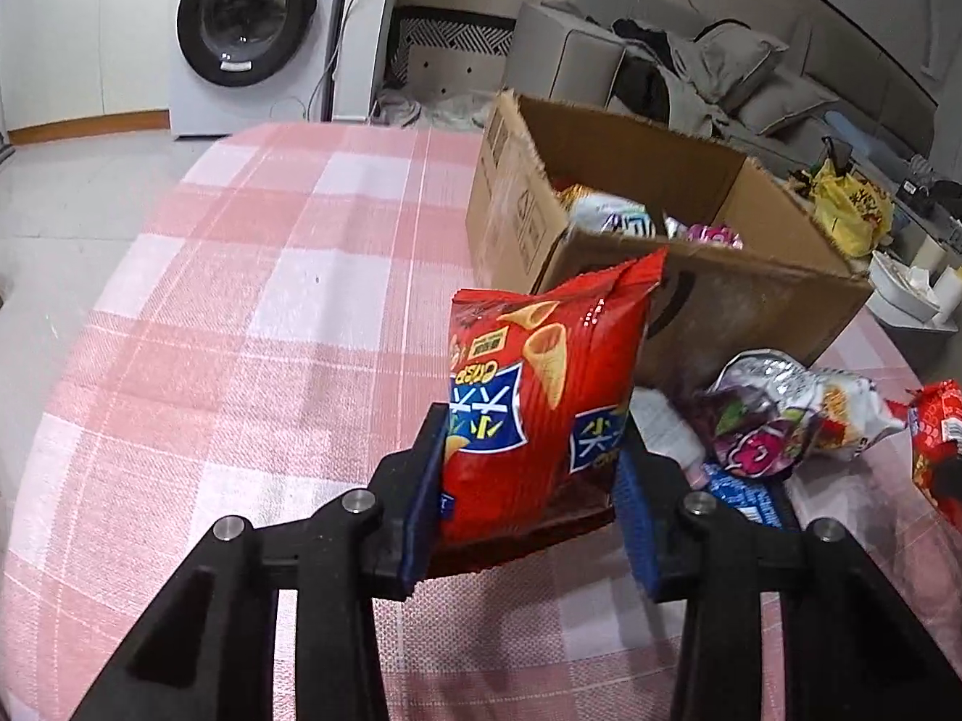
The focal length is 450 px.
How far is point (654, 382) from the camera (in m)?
0.27
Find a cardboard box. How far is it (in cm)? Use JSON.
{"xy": [789, 293], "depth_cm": 23.1}
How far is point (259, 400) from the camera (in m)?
0.21
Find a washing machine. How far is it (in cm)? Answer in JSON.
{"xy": [230, 38], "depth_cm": 128.8}
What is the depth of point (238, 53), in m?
1.29
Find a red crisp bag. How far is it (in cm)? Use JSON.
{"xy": [540, 368], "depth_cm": 9.5}
